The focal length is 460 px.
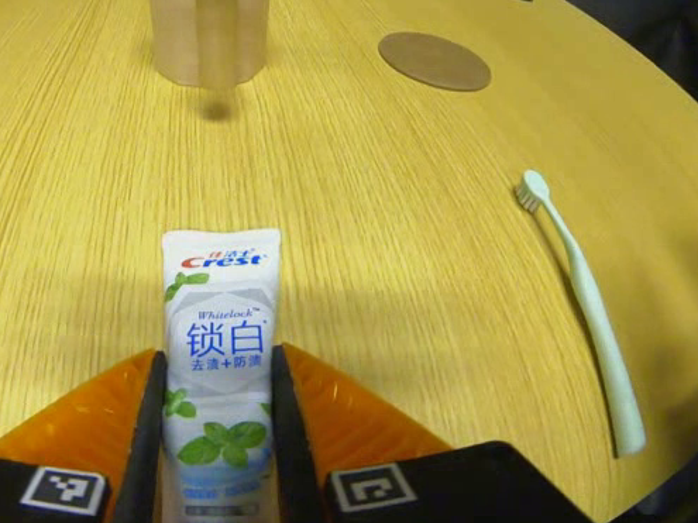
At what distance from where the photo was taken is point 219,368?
128 mm

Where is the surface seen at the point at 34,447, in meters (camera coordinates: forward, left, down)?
(0.077, 0.065, 0.053)

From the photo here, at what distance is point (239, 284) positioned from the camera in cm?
14.0

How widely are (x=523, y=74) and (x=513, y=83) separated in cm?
2.9

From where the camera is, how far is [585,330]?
0.650 ft

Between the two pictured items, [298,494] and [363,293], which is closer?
[298,494]

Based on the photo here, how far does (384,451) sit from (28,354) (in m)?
0.127

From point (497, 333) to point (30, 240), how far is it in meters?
0.204

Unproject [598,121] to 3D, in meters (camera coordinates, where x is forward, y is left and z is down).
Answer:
(0.315, -0.214, -0.111)

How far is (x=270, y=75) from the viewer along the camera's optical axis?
0.257 metres

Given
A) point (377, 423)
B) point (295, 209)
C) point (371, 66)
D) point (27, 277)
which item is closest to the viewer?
point (377, 423)

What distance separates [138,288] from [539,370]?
0.171m

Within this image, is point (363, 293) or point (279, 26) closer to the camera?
point (363, 293)

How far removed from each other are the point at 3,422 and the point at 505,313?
7.99 inches

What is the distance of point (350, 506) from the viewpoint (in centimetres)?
7.0

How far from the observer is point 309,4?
335mm

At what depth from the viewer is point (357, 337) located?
0.172m

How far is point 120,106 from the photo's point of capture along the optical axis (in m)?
0.214

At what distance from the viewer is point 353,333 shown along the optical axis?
173 mm

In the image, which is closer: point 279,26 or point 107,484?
point 107,484

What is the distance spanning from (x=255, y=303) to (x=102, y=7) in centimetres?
34.3

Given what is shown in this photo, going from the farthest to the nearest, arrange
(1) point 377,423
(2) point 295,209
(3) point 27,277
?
(2) point 295,209
(3) point 27,277
(1) point 377,423

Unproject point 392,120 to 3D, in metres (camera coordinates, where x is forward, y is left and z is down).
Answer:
(0.253, -0.029, -0.091)
